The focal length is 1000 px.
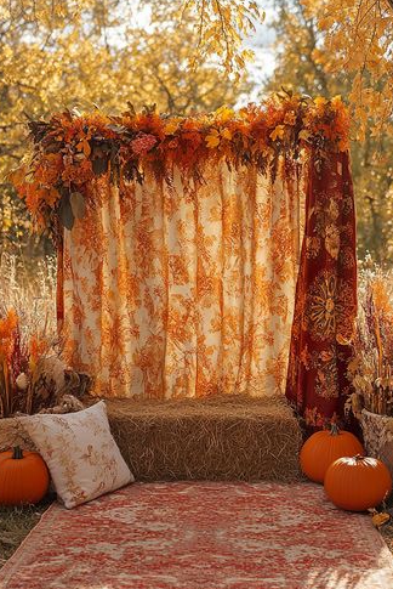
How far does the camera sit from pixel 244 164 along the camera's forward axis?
549cm

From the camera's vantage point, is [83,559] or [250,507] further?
[250,507]

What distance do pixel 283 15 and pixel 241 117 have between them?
8.59 metres

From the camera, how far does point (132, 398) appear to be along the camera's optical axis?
18.6 ft

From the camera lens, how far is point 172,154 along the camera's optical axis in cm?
546

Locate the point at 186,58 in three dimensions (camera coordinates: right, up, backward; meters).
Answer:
(-0.15, 3.39, -14.24)

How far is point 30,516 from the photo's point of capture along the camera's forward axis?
456 centimetres

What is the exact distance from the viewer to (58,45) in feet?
42.5

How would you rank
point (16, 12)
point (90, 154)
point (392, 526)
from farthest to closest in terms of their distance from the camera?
point (16, 12)
point (90, 154)
point (392, 526)

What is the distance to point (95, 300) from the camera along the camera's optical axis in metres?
5.68

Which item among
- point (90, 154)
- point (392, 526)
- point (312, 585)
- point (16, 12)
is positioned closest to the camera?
point (312, 585)

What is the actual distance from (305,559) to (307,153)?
2264 millimetres

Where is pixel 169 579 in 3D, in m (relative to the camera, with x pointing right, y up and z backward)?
(-0.10, -1.06, -3.76)

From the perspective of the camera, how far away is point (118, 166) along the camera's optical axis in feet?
17.9

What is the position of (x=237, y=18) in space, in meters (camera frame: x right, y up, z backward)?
(0.25, 1.68, -6.01)

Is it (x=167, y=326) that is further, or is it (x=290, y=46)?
(x=290, y=46)

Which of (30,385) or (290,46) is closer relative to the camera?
(30,385)

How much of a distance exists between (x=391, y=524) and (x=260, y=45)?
1073 cm

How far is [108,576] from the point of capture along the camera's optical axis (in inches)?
150

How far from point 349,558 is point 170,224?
2.26m

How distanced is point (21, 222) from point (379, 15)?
749cm

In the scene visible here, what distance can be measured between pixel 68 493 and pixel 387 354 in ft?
5.58

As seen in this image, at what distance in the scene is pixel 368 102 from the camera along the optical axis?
4.43 meters
